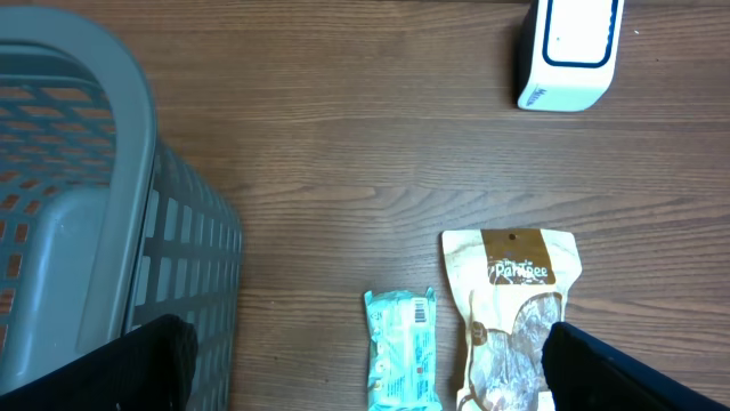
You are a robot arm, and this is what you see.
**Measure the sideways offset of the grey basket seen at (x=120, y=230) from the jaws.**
10.1 centimetres to the left

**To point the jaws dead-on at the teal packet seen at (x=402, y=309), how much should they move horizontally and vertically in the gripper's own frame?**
3.8 centimetres to the right and 19.9 centimetres down

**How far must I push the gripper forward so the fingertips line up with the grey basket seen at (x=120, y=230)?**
about 6.1 centimetres

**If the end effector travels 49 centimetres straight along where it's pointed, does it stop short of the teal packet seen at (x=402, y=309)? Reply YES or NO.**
NO

